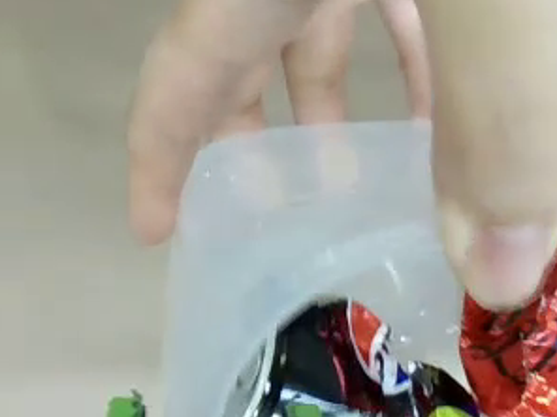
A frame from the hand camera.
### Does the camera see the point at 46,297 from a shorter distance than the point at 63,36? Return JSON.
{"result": false}

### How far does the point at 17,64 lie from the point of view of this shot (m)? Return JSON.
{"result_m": 0.294}

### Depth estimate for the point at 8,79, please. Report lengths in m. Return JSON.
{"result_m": 0.295}

